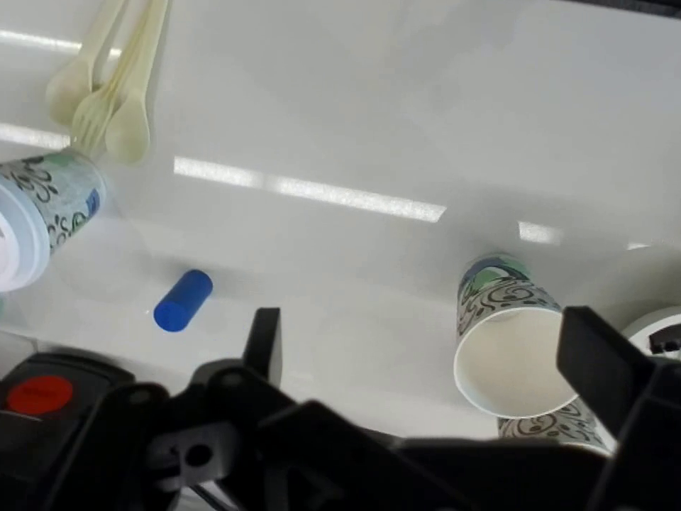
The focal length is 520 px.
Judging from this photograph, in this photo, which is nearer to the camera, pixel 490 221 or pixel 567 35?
pixel 567 35

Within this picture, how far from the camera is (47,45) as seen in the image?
404 mm

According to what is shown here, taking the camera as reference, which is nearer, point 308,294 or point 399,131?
point 399,131

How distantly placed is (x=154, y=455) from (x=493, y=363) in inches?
11.96

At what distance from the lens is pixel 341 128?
404 millimetres

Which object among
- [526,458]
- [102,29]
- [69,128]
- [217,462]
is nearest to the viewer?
[526,458]

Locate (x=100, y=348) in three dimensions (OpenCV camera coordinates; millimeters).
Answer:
(-241, 94, 515)

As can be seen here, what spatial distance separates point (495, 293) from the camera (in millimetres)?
355

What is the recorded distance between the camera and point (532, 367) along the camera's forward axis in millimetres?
375

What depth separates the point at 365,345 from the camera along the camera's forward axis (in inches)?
18.78

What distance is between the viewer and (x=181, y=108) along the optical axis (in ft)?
1.349

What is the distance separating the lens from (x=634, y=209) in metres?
0.403

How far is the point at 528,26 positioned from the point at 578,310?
279 millimetres

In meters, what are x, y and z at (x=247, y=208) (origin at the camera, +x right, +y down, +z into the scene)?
(-0.079, -0.040, 0.438)

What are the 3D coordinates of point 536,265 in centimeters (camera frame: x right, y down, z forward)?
(16.0, 0.8, 42.9)

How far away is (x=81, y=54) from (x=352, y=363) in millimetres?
345

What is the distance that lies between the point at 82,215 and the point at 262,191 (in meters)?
0.143

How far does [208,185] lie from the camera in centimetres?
43.4

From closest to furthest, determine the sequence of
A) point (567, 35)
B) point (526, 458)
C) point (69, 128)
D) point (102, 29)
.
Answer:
point (526, 458), point (567, 35), point (102, 29), point (69, 128)

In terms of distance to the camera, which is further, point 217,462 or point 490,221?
point 490,221

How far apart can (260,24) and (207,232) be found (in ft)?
0.572

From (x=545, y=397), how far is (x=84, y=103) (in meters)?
0.413

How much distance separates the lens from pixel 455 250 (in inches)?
16.99
